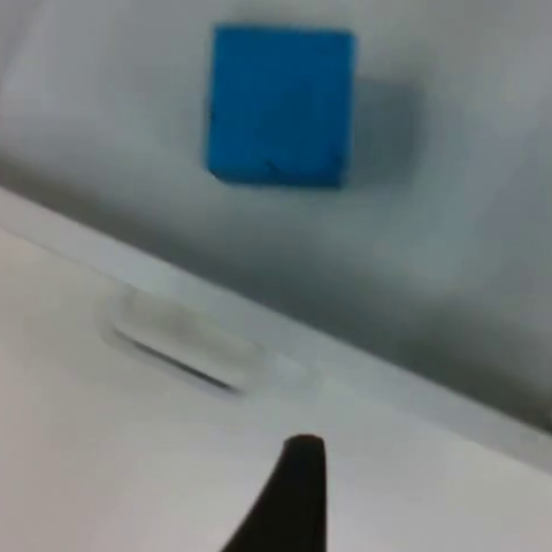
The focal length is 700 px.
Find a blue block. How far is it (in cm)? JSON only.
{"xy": [283, 81], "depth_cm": 24.0}
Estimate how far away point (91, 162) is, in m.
0.30
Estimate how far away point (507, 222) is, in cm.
30.1
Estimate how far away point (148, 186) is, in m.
0.30
